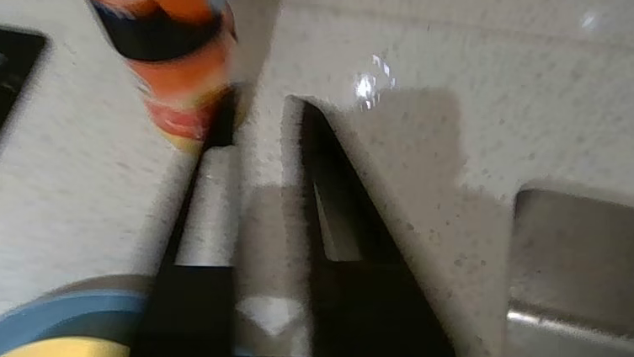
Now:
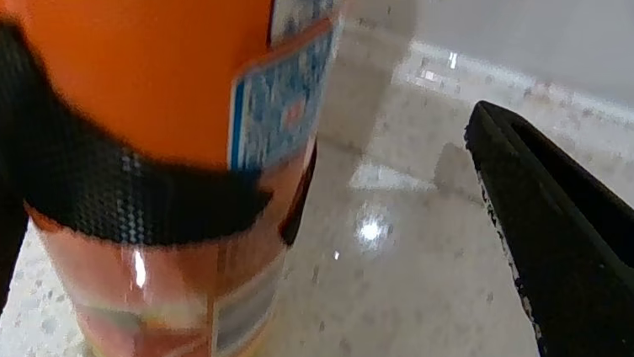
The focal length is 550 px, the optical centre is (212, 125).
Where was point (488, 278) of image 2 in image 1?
[355, 48]
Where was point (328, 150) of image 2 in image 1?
[264, 5]
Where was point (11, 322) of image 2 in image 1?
[125, 129]
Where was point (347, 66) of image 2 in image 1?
out of view
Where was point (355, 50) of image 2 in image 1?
out of view
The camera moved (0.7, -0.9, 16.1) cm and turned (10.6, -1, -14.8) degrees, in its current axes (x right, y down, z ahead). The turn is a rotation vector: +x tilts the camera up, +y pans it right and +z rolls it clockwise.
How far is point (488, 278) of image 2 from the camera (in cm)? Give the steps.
In image 1: (355, 48)
Lens distortion: small
Without the rotation = (355, 48) rotated by (-10.6, 1, 14.8) degrees = (367, 189)
Disparity in x = 367 - 488 = -121 px
Pixels from centre = 367 - 212 = 155 px
Depth = (focal length × move right - pixels from centre × move ahead) / disparity = (550 × 0.7 - 155 × 16.1) / (-121) = (385 - 2495.5) / (-121) = -2110.5 / (-121) = 17.4 cm
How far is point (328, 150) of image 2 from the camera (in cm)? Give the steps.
In image 1: (264, 5)
Lens distortion: small
Without the rotation = (264, 5) rotated by (-10.6, 1, 14.8) degrees = (288, 125)
Disparity in x = 288 - 328 = -40 px
Pixels from centre = 288 - 212 = 76 px
Depth = (focal length × move right - pixels from centre × move ahead) / disparity = (550 × 0.7 - 76 × 16.1) / (-40) = (385 - 1223.6) / (-40) = -838.6 / (-40) = 21.0 cm
